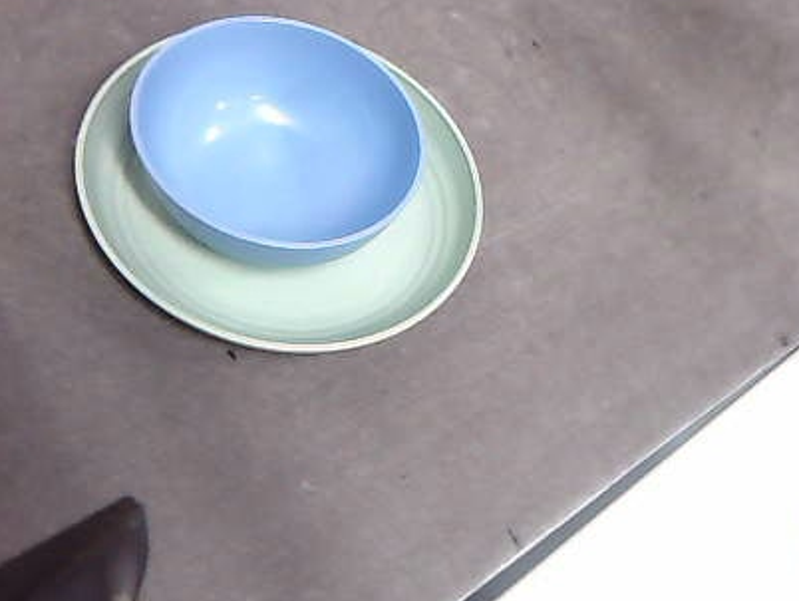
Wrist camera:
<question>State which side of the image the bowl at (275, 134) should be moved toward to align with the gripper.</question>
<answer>right</answer>
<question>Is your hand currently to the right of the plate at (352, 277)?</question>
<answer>yes</answer>
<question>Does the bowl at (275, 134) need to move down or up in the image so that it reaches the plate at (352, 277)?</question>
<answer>down</answer>
